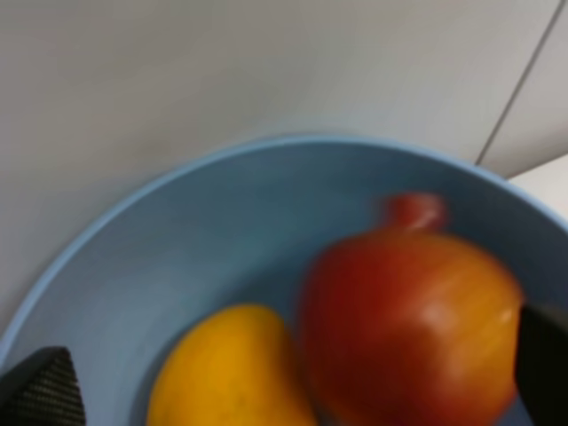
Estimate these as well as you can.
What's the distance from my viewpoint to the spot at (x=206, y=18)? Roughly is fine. 8 in from the camera.
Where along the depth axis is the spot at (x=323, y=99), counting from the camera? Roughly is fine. Maybe 10 in.
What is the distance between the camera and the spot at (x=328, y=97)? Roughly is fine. The depth is 10 in.
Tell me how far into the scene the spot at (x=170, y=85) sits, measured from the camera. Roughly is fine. 8 in, roughly.
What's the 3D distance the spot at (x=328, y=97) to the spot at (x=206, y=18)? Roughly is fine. My estimate is 3 in.
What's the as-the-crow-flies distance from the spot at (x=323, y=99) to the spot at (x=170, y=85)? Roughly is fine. I get 3 in.
